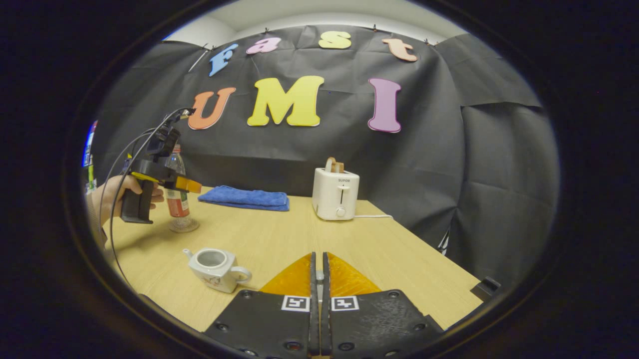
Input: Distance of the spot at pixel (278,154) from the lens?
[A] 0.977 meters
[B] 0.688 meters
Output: B
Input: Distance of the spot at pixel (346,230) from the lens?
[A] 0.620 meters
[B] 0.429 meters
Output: B
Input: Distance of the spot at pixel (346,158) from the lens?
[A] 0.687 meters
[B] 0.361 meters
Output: A
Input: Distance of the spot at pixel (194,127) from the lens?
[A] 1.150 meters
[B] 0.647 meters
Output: B
